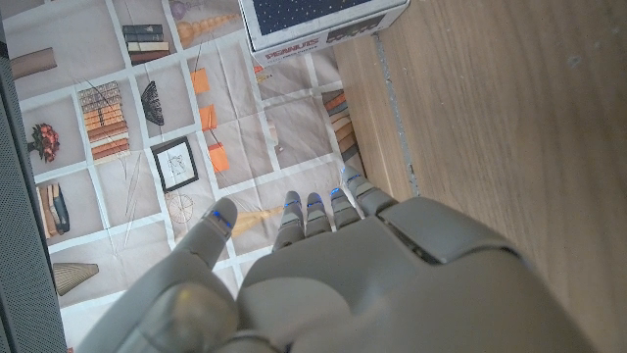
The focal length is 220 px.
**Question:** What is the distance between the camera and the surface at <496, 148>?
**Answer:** Approximately 15.1 centimeters

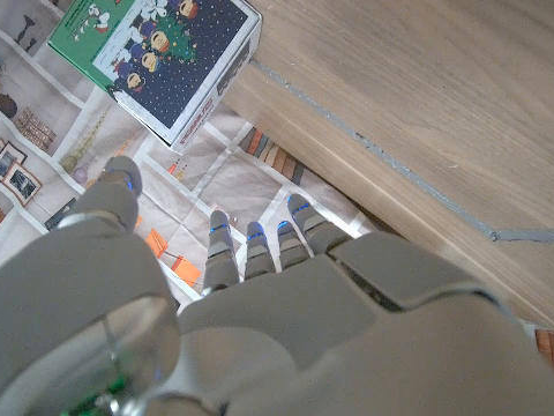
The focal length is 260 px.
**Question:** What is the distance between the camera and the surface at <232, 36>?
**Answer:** Approximately 25.7 centimeters

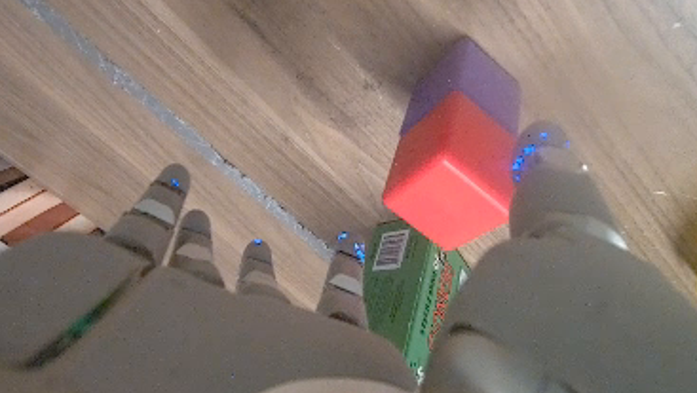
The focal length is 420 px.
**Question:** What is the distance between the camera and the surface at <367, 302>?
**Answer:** Approximately 28.2 centimeters

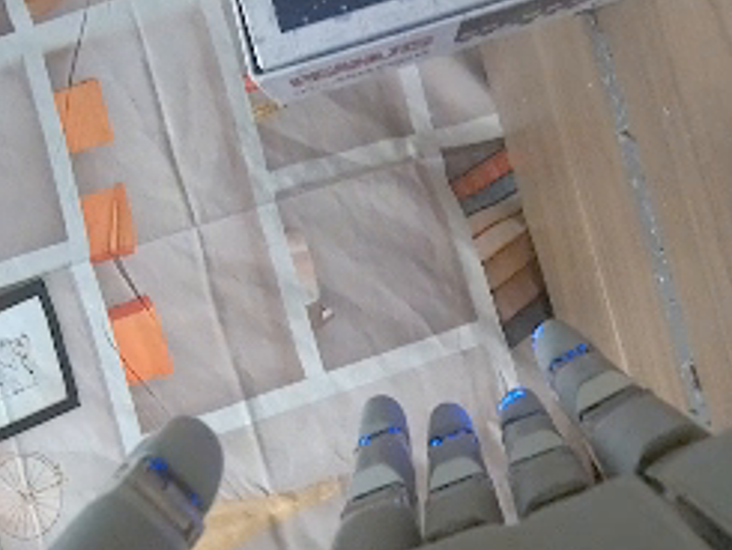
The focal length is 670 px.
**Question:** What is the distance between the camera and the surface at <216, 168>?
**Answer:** Approximately 60.1 centimeters

